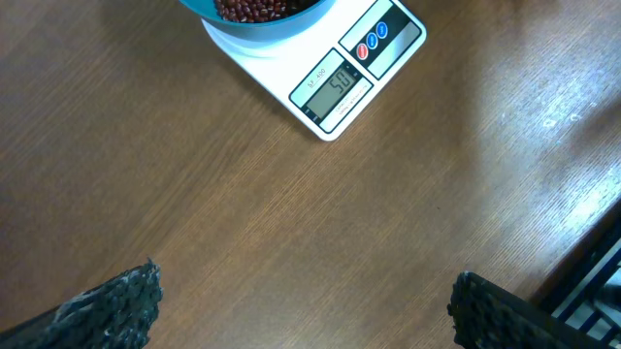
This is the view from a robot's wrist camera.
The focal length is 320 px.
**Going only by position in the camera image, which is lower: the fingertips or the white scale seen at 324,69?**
the fingertips

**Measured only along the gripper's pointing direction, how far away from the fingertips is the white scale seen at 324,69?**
about 253mm

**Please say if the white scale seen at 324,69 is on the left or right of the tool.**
right

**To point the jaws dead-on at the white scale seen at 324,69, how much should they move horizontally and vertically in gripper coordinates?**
13mm to the right / 30mm up

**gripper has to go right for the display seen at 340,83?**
yes

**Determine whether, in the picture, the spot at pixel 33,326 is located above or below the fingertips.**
below

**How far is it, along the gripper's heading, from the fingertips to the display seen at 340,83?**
about 248mm

